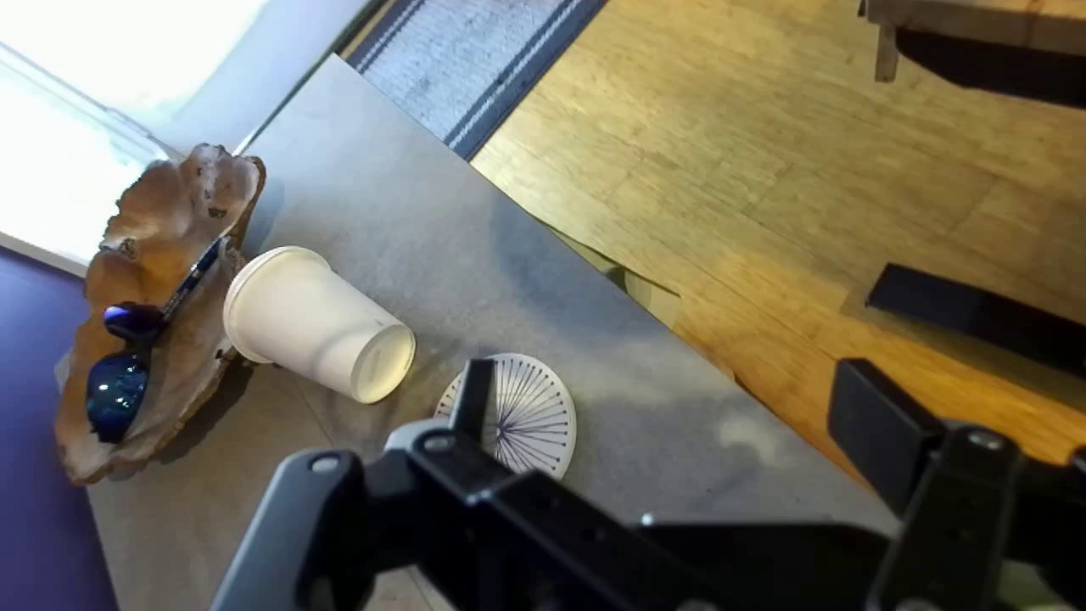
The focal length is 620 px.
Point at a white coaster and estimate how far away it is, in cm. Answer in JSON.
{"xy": [539, 415], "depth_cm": 37.9}
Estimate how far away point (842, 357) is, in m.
1.05
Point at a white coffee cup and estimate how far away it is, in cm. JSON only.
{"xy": [319, 327], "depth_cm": 40.5}
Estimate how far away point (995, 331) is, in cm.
87.4
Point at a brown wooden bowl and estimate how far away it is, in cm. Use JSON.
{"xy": [152, 212], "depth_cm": 61.0}
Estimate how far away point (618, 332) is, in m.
0.38
